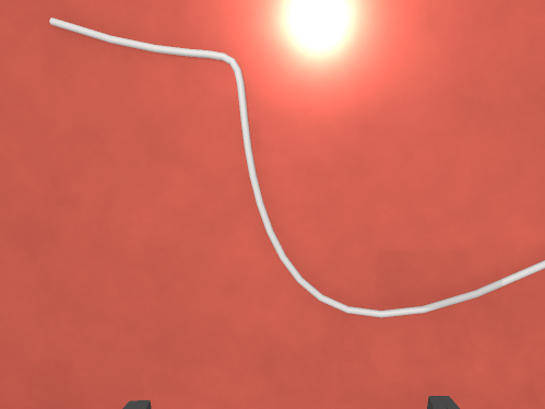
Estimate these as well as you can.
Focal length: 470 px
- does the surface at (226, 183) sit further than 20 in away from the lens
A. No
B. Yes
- A
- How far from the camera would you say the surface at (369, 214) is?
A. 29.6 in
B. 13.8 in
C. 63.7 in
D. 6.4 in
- B
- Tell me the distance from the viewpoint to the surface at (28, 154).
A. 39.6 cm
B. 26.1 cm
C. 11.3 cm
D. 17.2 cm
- A
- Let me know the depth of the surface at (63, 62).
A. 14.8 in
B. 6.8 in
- A
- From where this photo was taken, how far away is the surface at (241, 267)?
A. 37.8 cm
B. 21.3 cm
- A
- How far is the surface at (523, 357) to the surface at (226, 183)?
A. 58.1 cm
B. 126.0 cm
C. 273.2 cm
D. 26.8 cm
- D
